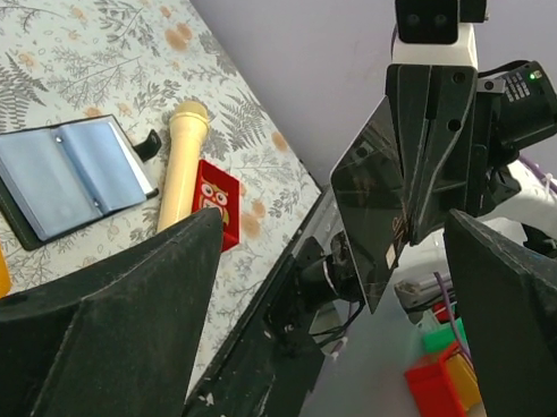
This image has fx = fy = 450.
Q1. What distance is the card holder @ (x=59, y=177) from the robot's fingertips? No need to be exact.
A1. Approx. 14 in.

